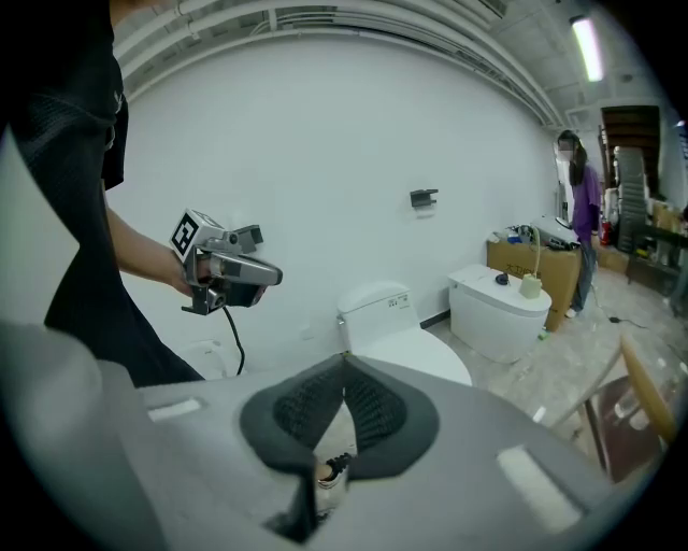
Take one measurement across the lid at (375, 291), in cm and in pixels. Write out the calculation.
Real span ≈ 33.1 cm
Endpoints: (338, 304), (399, 283)
Span in the image = √((399 - 338)² + (304 - 283)²) = 65 px
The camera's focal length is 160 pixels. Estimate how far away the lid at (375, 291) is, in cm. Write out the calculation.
Depth = focal length · real span / span in the image = 160 · 33.1 / 65 = 81.5 cm
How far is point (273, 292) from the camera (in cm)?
94.9
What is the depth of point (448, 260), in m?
1.209
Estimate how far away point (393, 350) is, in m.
0.697
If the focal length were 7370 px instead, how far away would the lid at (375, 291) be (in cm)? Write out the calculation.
Depth = focal length · real span / span in the image = 7370 · 33.1 / 65 = 3753.0 cm
